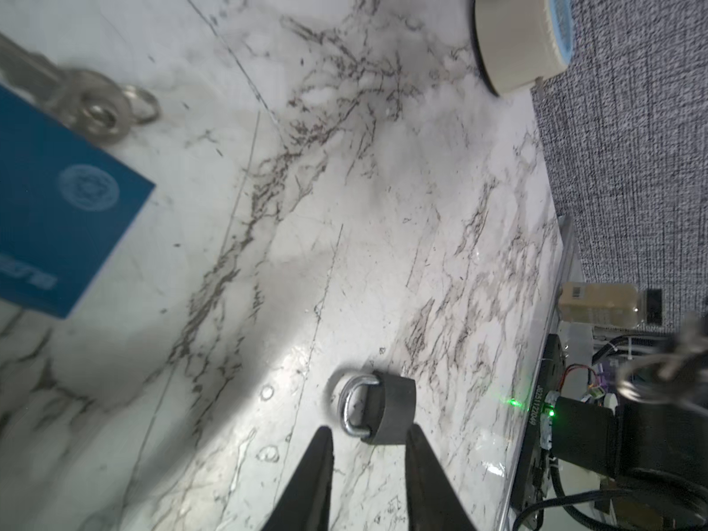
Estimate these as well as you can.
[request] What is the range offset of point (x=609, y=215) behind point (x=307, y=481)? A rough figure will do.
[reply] 37 cm
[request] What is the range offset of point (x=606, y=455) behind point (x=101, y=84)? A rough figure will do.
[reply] 19 cm
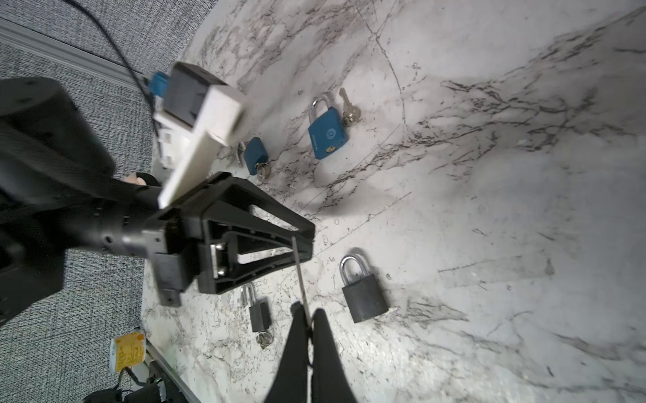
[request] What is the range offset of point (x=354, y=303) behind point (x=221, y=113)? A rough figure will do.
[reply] 5 cm
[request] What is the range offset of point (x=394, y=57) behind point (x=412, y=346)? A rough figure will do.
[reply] 3 cm
